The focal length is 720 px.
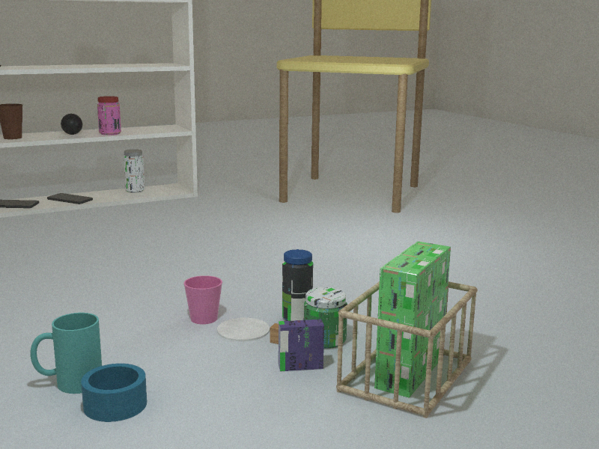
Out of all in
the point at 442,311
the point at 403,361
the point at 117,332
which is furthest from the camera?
the point at 117,332

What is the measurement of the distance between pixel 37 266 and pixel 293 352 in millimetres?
821

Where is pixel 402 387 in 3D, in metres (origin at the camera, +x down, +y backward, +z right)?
(0.264, -1.161, 0.167)

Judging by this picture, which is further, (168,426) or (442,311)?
(442,311)

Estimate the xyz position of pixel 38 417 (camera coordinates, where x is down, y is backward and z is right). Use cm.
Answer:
(29.5, -108.9, -39.7)

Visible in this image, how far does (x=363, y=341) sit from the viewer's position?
53.59 inches

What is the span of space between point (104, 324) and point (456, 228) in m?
1.108

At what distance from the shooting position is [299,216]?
2.213 metres

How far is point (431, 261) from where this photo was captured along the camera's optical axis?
1.161 m

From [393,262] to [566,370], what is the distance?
0.388 meters

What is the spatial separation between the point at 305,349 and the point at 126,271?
0.652 meters

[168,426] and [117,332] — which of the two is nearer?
[168,426]

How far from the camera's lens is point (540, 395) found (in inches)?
46.20

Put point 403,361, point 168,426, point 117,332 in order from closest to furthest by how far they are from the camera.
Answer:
point 168,426 → point 403,361 → point 117,332

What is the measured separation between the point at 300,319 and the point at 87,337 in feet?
1.461

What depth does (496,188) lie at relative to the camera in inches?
103.23

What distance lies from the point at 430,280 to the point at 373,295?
1.414ft

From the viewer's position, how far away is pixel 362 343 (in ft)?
4.445

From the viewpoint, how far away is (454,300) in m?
1.567

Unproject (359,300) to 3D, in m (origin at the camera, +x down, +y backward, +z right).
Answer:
(0.126, -1.185, 0.100)

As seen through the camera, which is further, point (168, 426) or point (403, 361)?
point (403, 361)

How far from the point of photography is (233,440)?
1038mm

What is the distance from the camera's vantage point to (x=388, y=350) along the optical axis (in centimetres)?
115.7
